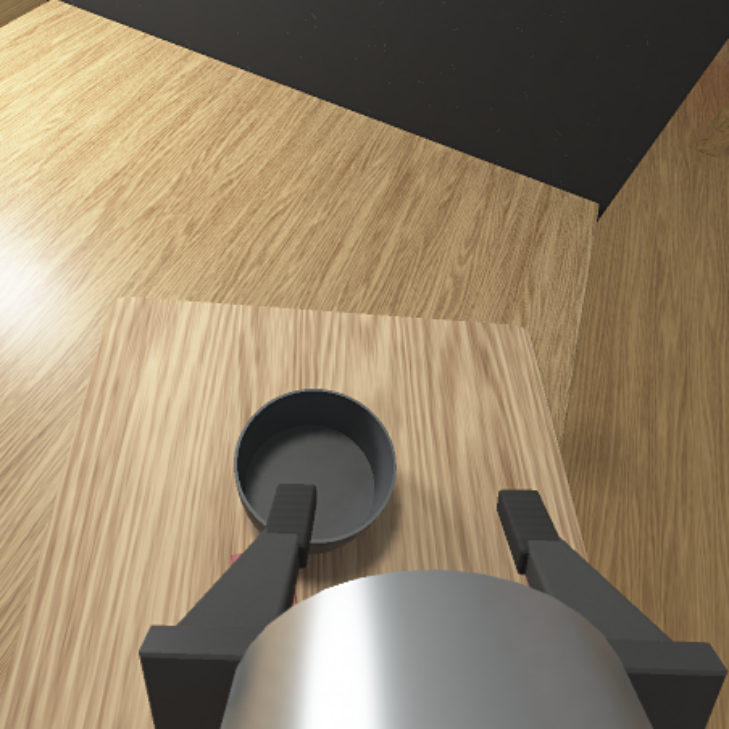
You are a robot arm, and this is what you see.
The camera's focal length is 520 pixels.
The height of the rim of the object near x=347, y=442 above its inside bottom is 4.8 cm.
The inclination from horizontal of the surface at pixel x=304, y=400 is 87 degrees.
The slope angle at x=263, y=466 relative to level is 0 degrees.
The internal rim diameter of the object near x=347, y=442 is 10.5 cm.
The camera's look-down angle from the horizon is 56 degrees.
